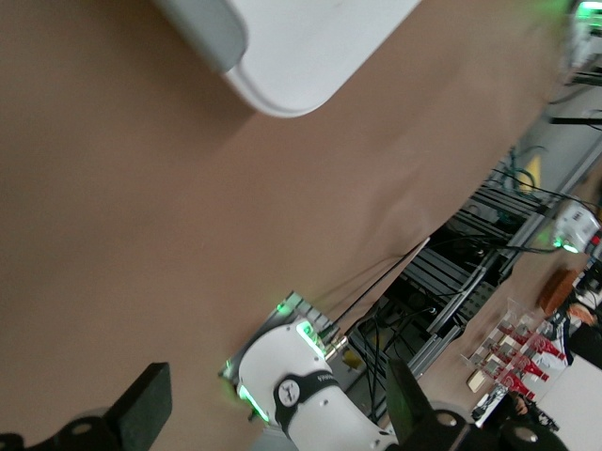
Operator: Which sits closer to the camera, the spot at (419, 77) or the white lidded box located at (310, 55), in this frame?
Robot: white lidded box located at (310, 55)
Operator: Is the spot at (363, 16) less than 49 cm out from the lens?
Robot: yep
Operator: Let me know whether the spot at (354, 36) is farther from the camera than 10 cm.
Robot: yep
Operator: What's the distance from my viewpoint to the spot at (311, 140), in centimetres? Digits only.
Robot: 53.4
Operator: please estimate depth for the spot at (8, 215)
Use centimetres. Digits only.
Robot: 35.3
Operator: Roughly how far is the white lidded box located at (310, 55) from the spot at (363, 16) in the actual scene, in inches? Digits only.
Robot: 2.4
